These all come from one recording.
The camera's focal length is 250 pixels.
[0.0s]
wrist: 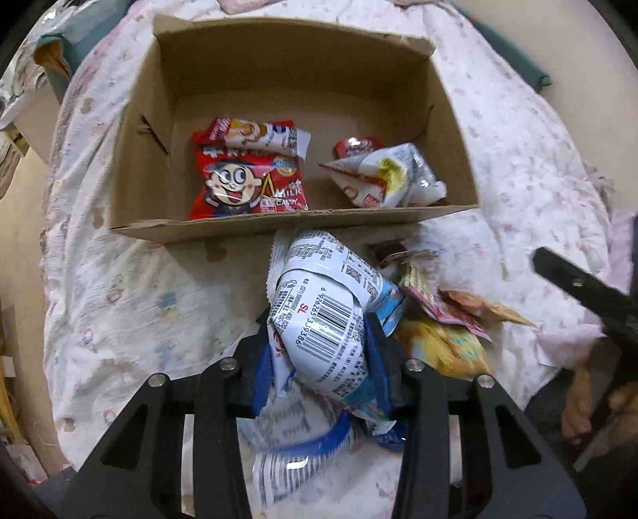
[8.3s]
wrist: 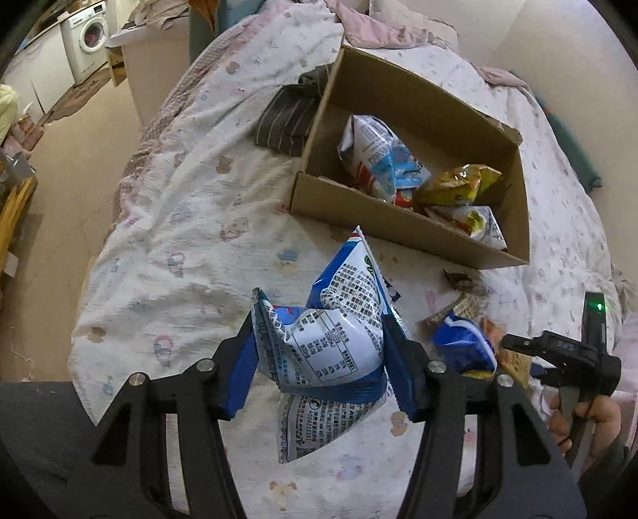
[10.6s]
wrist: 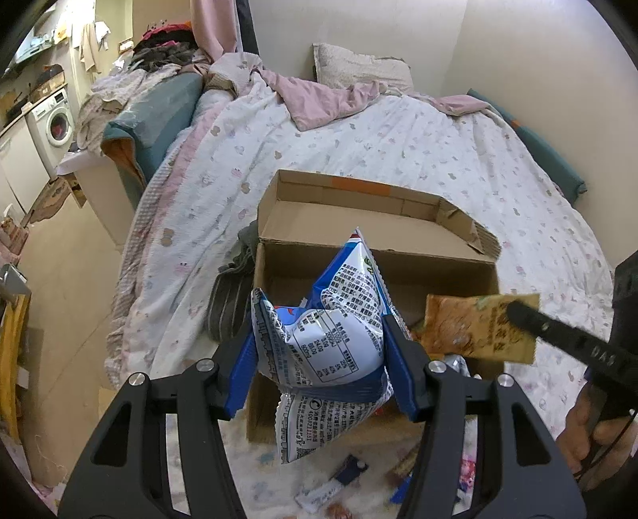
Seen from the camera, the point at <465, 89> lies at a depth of 1.14 m.
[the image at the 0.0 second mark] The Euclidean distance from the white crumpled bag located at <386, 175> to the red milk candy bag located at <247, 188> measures 0.12 m.
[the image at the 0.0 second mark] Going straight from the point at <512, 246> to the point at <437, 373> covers 0.31 m.
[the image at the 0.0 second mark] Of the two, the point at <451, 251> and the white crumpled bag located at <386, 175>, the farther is the point at <451, 251>.
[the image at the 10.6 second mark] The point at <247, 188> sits 0.45 m from the camera.
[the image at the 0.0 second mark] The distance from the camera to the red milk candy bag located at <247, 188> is 0.20 m.
